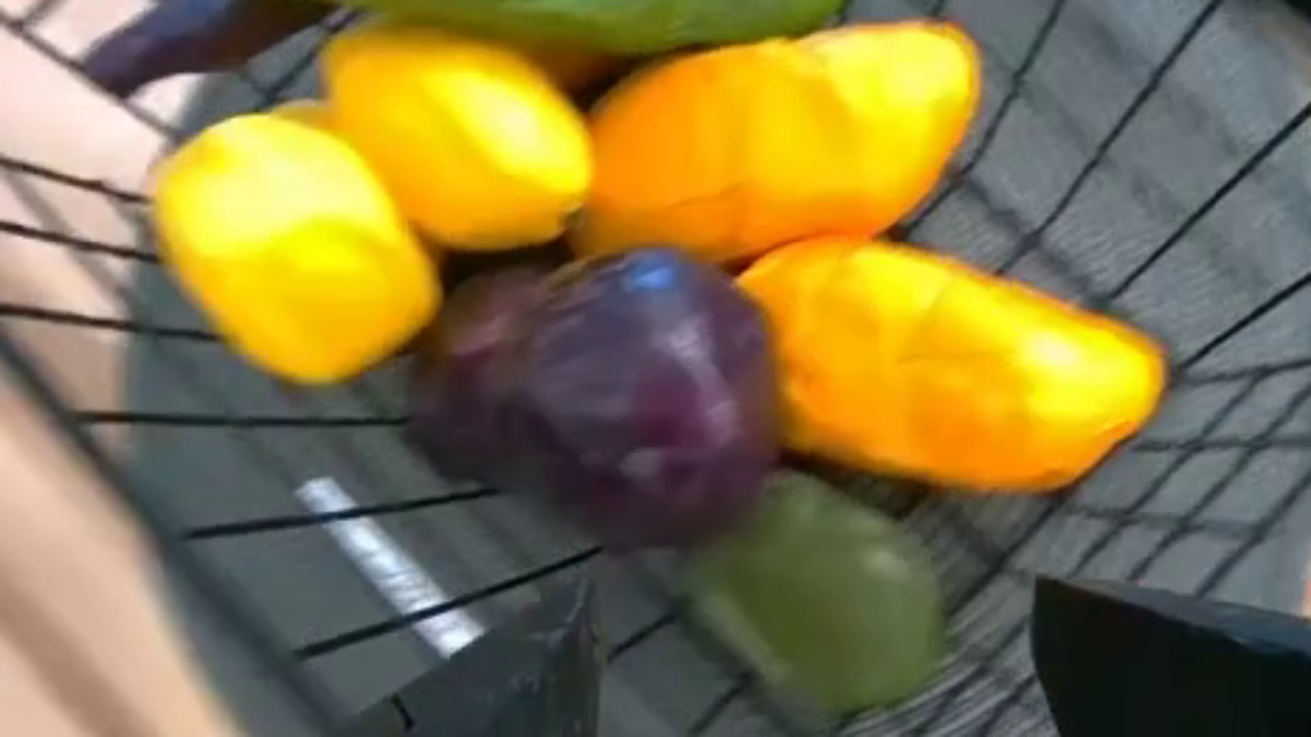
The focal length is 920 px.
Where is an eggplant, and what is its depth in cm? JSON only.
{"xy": [597, 361], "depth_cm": 18.2}
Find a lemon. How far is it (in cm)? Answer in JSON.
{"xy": [299, 260], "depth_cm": 19.2}
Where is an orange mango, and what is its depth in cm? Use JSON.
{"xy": [772, 142], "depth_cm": 22.4}
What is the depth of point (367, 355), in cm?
21.5
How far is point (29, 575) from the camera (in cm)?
28.6
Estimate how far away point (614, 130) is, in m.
0.23
